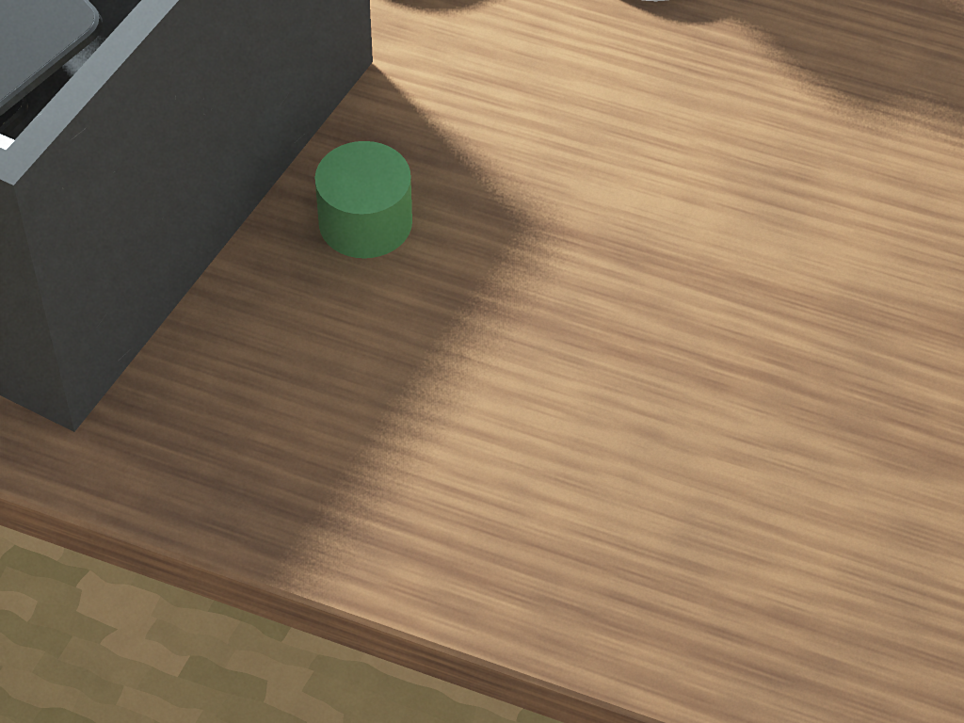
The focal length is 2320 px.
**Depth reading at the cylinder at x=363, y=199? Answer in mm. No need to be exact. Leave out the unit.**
1076

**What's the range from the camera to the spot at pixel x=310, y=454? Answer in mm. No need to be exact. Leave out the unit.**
1032

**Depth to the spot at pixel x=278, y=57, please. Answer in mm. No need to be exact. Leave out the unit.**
1069

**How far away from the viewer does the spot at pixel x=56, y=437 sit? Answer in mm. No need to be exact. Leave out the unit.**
1037

